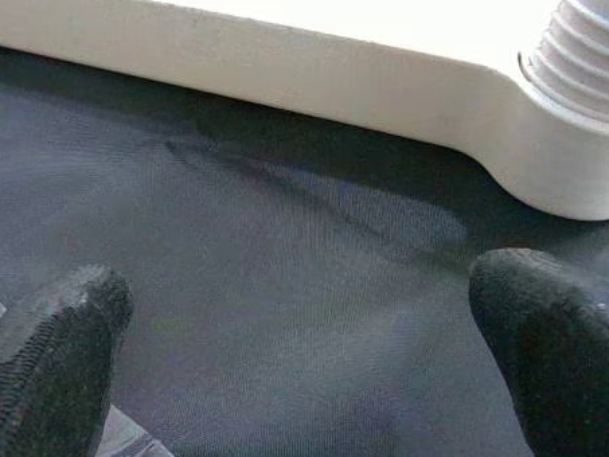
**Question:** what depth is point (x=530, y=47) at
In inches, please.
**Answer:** 5.4 inches.

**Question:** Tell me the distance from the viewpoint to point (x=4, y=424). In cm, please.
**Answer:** 6.0 centimetres.

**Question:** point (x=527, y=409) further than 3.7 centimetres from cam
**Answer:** Yes.

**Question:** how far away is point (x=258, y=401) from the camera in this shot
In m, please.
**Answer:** 0.125 metres.

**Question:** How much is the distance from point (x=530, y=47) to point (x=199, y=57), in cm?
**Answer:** 9.5 centimetres.

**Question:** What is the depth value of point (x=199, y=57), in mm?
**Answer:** 171 millimetres.

